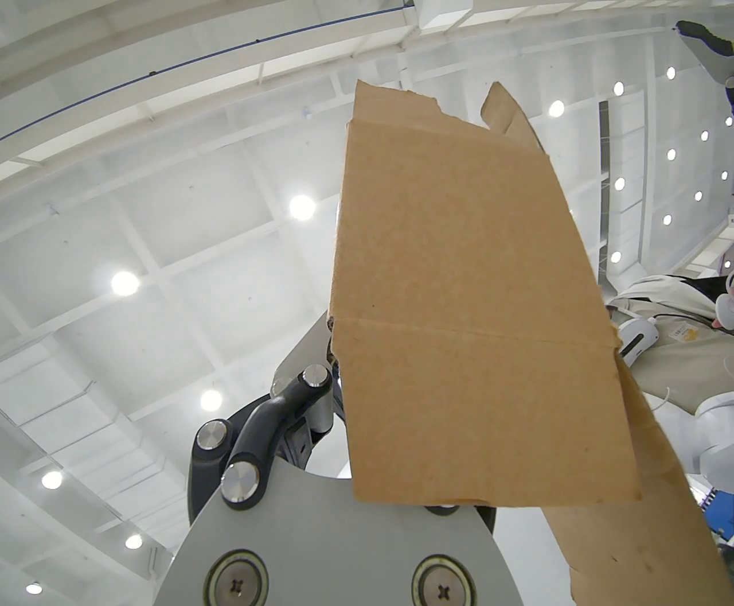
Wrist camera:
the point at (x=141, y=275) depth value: 3.42 meters.
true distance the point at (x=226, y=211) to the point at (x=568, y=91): 4.79 meters.
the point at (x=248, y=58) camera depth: 2.56 meters.
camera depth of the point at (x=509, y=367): 0.06 meters.
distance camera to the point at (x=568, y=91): 3.31 meters.
